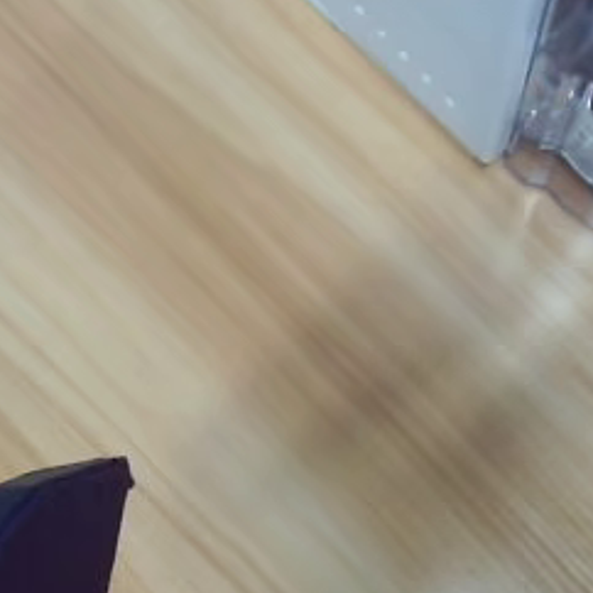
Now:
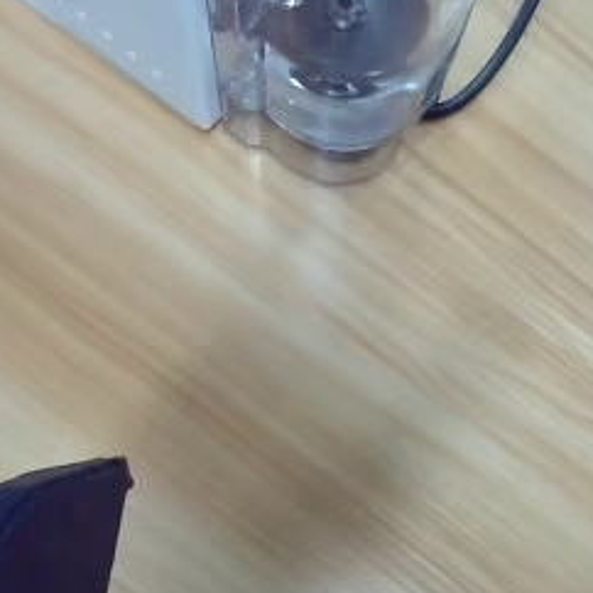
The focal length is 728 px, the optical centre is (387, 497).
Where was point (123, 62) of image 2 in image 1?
[412, 83]
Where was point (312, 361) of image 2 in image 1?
[561, 428]
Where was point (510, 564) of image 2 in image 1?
out of view
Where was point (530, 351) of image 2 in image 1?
out of view
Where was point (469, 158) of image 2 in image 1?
out of view
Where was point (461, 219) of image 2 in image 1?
out of view
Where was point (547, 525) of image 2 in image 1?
out of view
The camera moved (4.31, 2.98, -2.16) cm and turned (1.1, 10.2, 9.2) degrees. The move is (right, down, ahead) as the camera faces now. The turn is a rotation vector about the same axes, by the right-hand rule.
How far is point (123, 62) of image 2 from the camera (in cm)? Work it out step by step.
Match in image 1: (412, 83)
Lens distortion: small
Corrected for the turn = (412, 83) rotated by (-1.1, -10.2, -9.2) degrees = (216, 106)
Disparity in x = 216 − 123 = 93 px
Pixels from centre = 216 − 387 = -171 px
Depth = (focal length × move right − pixels from centre × move ahead) ÷ disparity = (728 × 4.31 − (-171) × (-2.16)) ÷ 93 = (3137.68 − 369.36) ÷ 93 = 2768.32 ÷ 93 = 29.8 cm
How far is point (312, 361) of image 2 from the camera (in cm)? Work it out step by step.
Match in image 1: (561, 428)
Lens distortion: small
Corrected for the turn = (561, 428) rotated by (-1.1, -10.2, -9.2) degrees = (417, 428)
Disparity in x = 417 − 312 = 105 px
Pixels from centre = 417 − 387 = 30 px
Depth = (focal length × move right − pixels from centre × move ahead) ÷ disparity = (728 × 4.31 − 30 × (-2.16)) ÷ 105 = (3137.68 − (-64.8)) ÷ 105 = 3202.48 ÷ 105 = 30.5 cm
